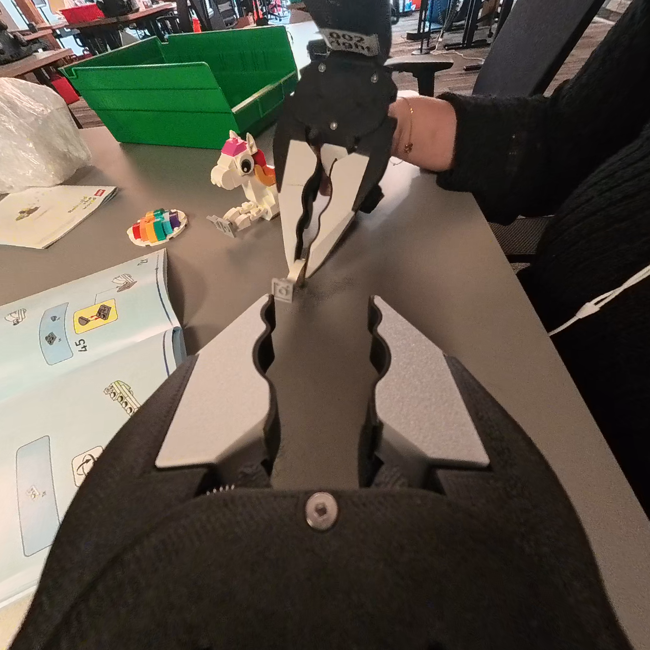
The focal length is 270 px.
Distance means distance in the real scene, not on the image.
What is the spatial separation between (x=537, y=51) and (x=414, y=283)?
2.729 ft

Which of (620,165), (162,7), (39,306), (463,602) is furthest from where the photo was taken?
(162,7)

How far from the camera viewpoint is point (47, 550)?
13.5 cm

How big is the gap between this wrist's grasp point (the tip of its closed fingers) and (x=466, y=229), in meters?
0.18

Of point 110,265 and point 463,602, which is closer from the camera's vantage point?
point 463,602

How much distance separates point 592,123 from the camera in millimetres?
241

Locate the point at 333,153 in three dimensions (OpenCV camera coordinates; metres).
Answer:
(0.007, -0.141, 0.225)

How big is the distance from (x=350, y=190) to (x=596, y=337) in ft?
0.62

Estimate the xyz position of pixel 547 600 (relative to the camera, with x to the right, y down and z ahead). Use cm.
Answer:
(3.3, 4.1, 4.1)

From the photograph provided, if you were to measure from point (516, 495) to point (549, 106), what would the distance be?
1.243 feet

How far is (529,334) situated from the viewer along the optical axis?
0.18m

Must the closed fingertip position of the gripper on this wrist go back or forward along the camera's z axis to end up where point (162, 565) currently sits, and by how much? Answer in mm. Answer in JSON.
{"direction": "back", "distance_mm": 109}

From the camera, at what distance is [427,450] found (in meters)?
0.06

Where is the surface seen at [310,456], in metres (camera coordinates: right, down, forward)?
(-0.008, 0.074, 0.154)

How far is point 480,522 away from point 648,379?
17.0cm

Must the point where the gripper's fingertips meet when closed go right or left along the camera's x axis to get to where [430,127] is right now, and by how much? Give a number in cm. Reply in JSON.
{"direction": "right", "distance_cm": 10.8}

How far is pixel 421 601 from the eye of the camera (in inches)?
1.59

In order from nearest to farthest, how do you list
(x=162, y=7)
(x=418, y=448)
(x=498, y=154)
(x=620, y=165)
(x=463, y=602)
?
(x=463, y=602), (x=418, y=448), (x=620, y=165), (x=498, y=154), (x=162, y=7)

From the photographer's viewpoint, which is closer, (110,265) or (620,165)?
(620,165)

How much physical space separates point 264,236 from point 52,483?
239 millimetres

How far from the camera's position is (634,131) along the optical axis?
0.745 feet

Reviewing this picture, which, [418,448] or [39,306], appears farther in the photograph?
[39,306]

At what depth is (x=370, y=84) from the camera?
198 mm

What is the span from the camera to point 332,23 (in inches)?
6.38

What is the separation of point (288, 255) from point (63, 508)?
0.20 m

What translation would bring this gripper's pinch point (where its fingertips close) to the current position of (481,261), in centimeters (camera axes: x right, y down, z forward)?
(13.2, -3.8, 7.8)

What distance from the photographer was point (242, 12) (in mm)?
4525
